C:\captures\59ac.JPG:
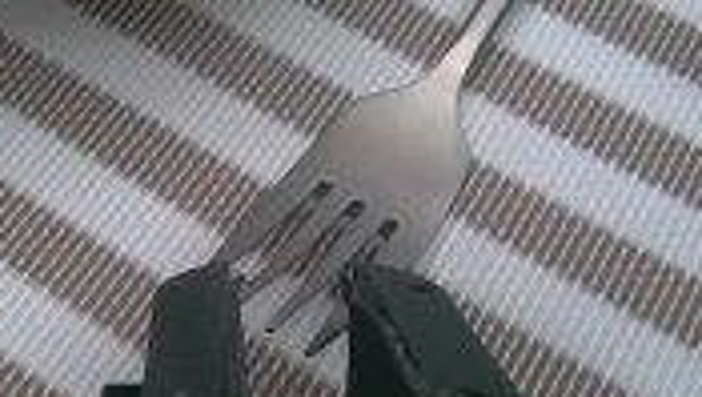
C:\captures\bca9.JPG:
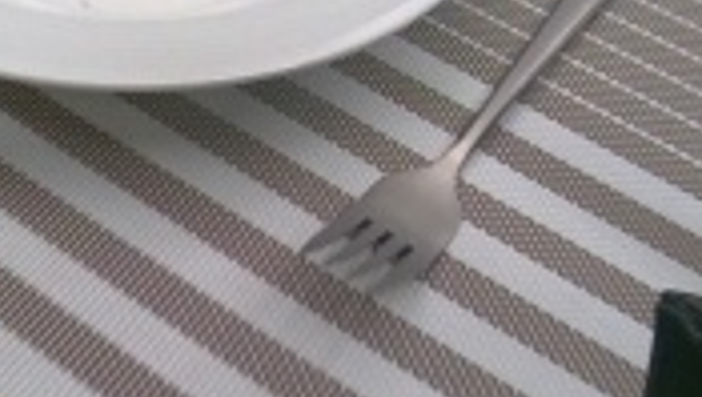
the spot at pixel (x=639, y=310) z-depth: 21.9 cm.
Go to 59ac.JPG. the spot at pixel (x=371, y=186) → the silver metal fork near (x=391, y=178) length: 0.3 cm.
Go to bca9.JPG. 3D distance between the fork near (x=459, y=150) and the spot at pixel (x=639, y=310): 5.8 cm.
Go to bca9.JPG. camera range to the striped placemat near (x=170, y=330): 19.0 cm.
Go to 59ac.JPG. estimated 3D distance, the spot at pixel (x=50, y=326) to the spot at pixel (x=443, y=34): 8.4 cm.
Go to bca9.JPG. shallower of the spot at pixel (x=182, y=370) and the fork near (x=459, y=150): The spot at pixel (x=182, y=370).
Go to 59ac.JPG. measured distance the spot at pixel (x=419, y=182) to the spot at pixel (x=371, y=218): 1.1 cm.
